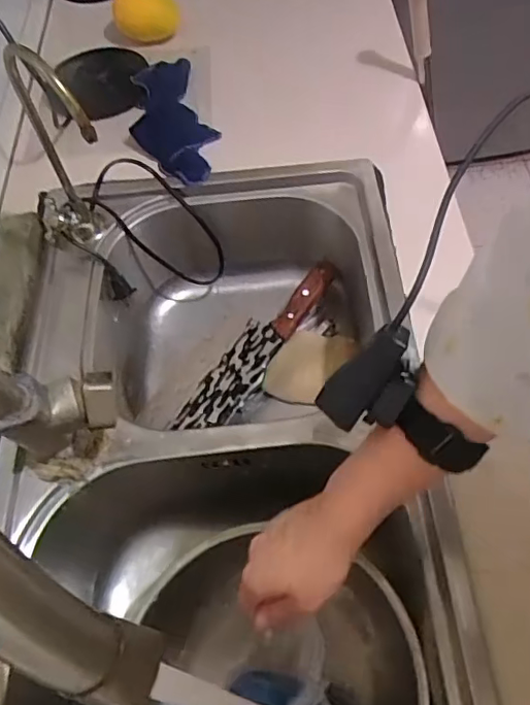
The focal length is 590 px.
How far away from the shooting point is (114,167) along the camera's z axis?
69.1cm

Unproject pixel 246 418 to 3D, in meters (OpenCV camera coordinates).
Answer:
(-0.021, 0.080, 0.731)

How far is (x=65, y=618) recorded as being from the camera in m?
0.19

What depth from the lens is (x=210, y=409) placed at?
2.309ft

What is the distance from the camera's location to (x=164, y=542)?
66.0cm

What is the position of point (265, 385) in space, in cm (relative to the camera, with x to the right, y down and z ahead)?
(0.2, 3.9, 72.1)

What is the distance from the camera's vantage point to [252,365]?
2.346ft

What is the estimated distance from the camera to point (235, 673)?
2.020 feet

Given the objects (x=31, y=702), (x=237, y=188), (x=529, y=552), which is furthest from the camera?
(x=237, y=188)

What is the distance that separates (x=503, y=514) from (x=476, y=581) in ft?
0.19

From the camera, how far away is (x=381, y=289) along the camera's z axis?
653mm

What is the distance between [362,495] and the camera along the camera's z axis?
0.38 m

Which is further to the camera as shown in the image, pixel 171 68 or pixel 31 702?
pixel 171 68

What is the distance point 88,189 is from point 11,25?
0.44m

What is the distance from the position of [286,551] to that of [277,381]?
31.9 cm

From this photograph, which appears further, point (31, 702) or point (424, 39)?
point (424, 39)

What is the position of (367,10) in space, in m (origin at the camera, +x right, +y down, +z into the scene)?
(0.208, -0.695, 1.123)

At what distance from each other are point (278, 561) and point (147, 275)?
449mm

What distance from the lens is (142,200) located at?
0.70 meters

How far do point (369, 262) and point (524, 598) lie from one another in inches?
14.22

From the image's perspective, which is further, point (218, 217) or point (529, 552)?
point (218, 217)

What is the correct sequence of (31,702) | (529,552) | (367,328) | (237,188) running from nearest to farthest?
(529,552) < (31,702) < (237,188) < (367,328)

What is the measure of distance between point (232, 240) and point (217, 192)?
0.07 meters
